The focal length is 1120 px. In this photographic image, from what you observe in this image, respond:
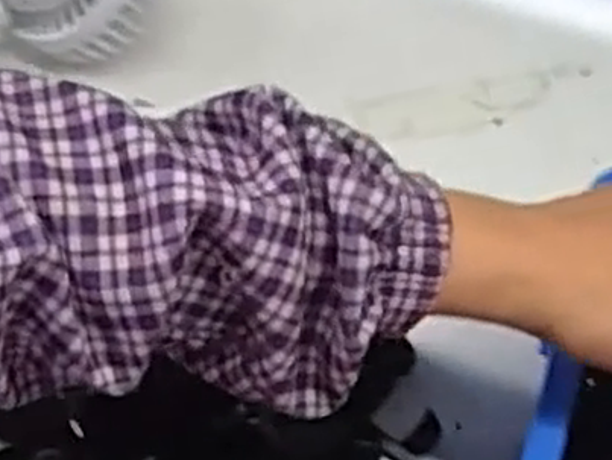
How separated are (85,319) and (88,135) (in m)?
0.06

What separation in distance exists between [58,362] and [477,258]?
0.14 m

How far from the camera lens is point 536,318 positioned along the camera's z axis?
14.85 inches

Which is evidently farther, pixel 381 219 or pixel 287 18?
pixel 287 18

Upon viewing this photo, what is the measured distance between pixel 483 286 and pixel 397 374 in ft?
0.55

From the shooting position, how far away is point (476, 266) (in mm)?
368

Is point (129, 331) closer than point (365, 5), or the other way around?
point (129, 331)

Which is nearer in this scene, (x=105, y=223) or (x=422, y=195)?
(x=105, y=223)

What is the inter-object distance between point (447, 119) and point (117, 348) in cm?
37.1

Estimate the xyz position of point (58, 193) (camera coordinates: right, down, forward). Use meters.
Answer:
(-0.071, -0.010, 0.316)

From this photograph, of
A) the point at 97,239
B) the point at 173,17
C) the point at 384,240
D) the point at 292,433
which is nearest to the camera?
the point at 97,239

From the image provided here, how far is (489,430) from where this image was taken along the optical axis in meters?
0.53

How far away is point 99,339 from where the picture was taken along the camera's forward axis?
0.33m

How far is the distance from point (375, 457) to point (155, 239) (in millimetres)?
224

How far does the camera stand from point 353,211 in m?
0.34

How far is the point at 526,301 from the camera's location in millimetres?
374

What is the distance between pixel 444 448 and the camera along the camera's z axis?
1.707 ft

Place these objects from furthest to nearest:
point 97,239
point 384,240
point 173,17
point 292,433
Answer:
point 173,17 → point 292,433 → point 384,240 → point 97,239

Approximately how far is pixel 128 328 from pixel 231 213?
4.7cm

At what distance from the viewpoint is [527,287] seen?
0.37 m

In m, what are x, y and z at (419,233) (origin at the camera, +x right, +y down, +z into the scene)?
(0.036, 0.001, 0.363)

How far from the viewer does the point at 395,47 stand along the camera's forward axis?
0.69 metres

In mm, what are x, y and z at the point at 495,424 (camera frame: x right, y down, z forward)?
(88, 91, 532)
